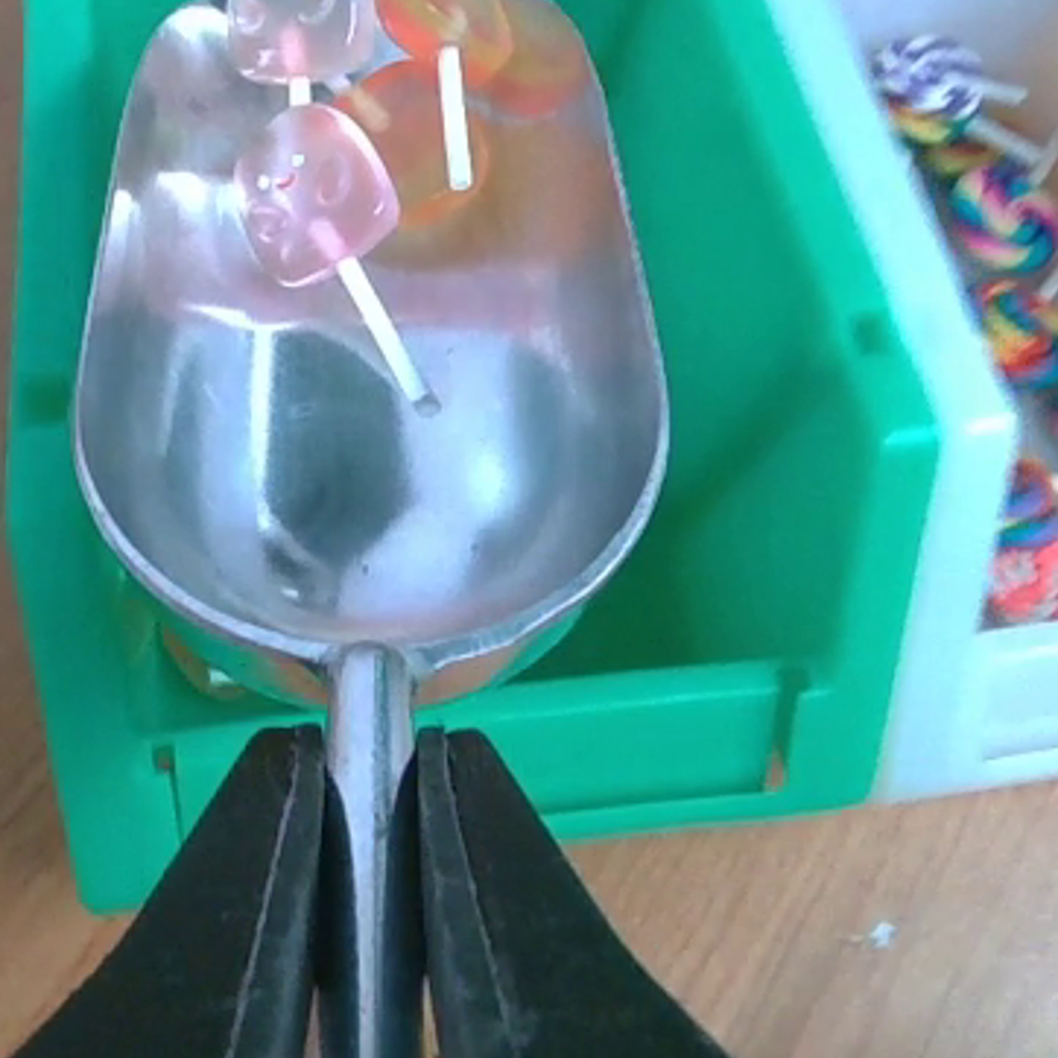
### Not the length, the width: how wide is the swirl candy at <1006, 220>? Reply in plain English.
Somewhere near 2.7 cm.

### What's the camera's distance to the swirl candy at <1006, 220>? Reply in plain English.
Close to 25.8 cm.

